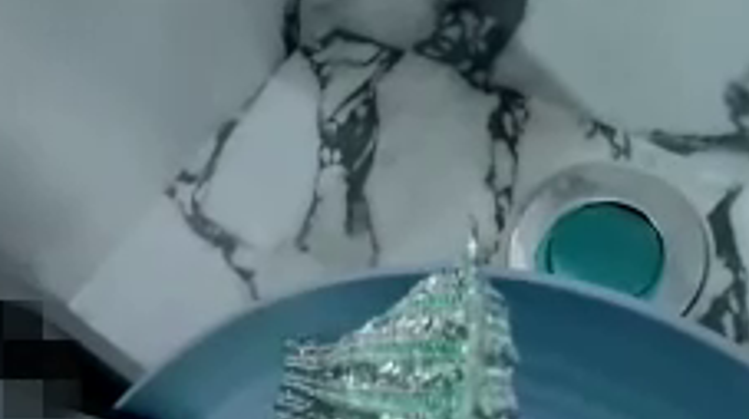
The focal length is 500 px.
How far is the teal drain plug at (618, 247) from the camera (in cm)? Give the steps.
True size ≈ 3.4 cm
Edge pixels: (554, 229), (661, 260)
Apparent size = √((661 - 554)² + (260 - 229)²) = 111 px
Distance from the camera = focal length × true size / apparent size = 500 × 3.4 / 111 = 15.3 cm
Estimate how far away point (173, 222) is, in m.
0.24
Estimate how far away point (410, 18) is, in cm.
19.7
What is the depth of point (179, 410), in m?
0.15
